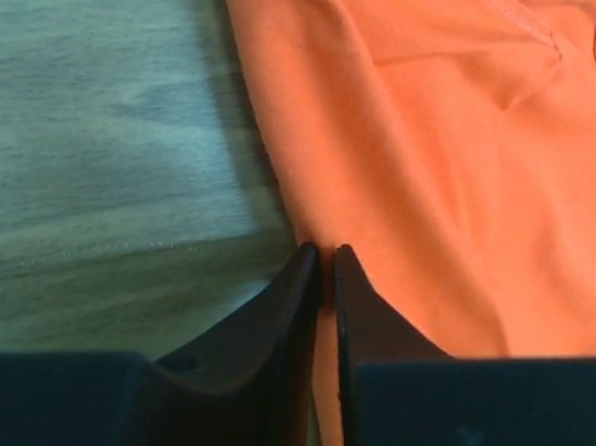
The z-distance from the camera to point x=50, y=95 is 13.0 centimetres.
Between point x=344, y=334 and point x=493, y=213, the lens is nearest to point x=344, y=334.
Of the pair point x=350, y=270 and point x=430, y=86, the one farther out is point x=430, y=86.
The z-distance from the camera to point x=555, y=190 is 19.2 centimetres.
